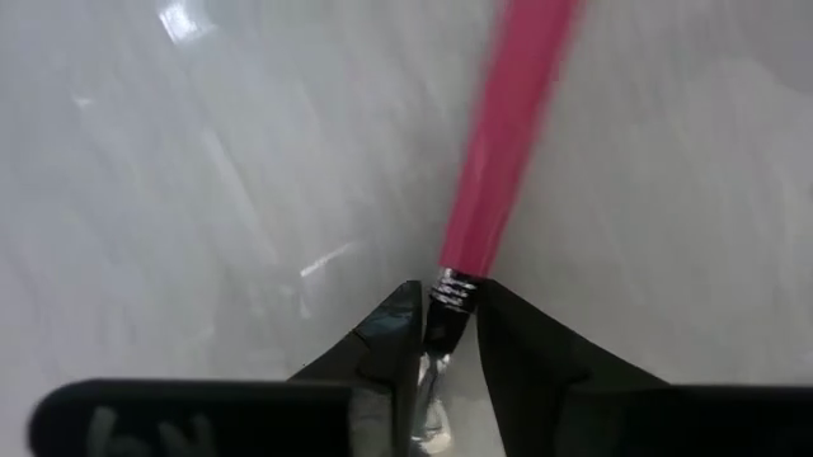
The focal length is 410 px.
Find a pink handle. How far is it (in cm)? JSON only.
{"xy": [531, 20], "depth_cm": 8.8}
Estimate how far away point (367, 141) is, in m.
0.09
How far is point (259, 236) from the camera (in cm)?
9.2
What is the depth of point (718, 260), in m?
0.09
